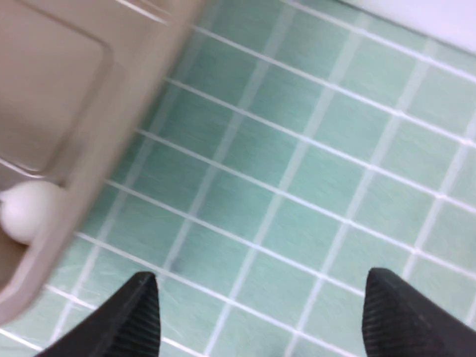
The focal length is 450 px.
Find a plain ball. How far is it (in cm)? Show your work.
Position in the image: (29, 202)
Edges: (4, 231), (44, 181)
Apparent size = √((44 − 4)² + (231 − 181)²) = 64 px
True size ≈ 3.7 cm
Distance from the camera = focal length × true size / apparent size = 450 × 3.7 / 64 = 26.0 cm
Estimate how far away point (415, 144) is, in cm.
29.8
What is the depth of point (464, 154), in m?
0.296
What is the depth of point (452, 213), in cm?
29.4
